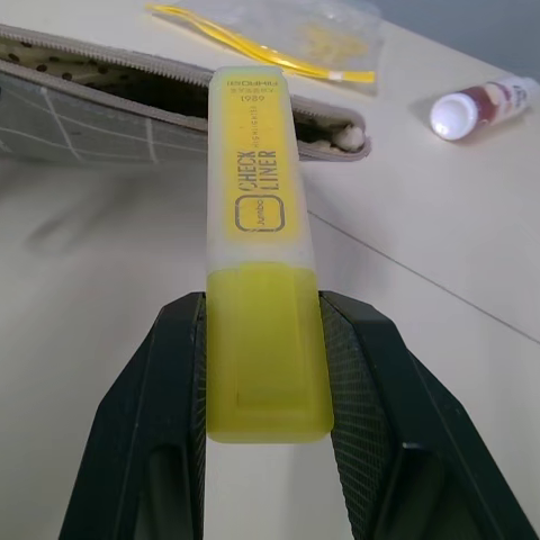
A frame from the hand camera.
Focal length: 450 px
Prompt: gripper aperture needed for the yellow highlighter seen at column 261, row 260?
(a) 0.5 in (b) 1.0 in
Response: b

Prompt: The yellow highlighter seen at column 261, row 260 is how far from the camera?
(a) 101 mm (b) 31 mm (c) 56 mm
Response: a

